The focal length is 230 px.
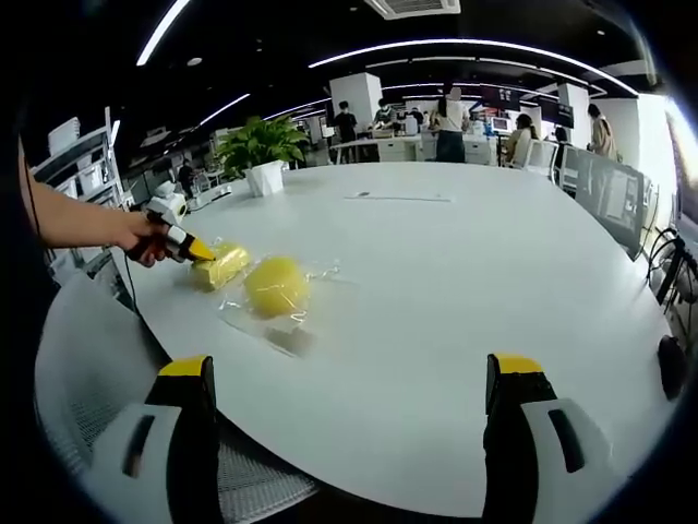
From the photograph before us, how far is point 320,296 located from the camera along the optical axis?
284mm

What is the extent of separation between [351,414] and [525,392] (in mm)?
133

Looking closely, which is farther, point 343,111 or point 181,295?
point 343,111

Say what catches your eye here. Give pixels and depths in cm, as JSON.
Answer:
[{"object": "white table", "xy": [458, 295], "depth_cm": 24.4}]

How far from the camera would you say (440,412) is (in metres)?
0.137

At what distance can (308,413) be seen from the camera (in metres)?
0.153

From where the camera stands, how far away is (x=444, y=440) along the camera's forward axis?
11.6 cm

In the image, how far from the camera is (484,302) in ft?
0.737

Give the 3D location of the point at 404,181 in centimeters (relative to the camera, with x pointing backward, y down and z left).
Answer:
(-71.7, -25.3, -17.6)

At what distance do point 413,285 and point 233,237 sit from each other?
45.4 centimetres

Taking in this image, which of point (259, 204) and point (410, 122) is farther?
point (410, 122)

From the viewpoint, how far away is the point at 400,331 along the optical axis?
21.7 cm

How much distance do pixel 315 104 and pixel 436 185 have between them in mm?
5956

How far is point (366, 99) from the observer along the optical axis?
14.351 ft

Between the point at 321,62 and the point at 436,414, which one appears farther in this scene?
the point at 321,62

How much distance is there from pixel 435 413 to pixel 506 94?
3.385 m

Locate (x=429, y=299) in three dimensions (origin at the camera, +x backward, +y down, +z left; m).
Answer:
(-0.248, 0.047, -0.089)

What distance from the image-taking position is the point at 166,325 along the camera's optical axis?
26.0cm
